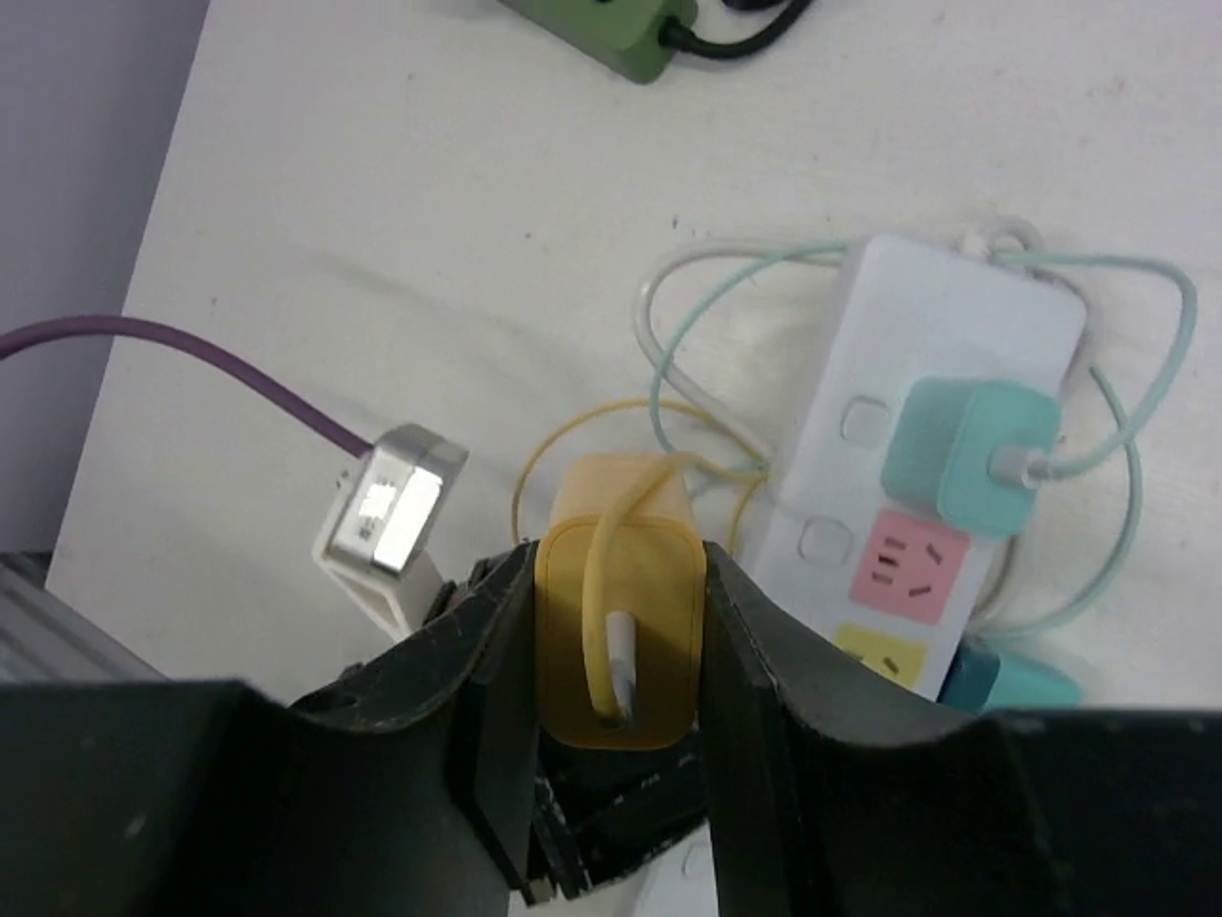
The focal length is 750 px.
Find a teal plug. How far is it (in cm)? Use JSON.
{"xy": [957, 421], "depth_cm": 20.1}
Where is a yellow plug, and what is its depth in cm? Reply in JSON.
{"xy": [646, 574], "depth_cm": 11.8}
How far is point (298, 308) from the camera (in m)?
0.434
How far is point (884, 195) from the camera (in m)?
0.314
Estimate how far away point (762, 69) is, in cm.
33.5
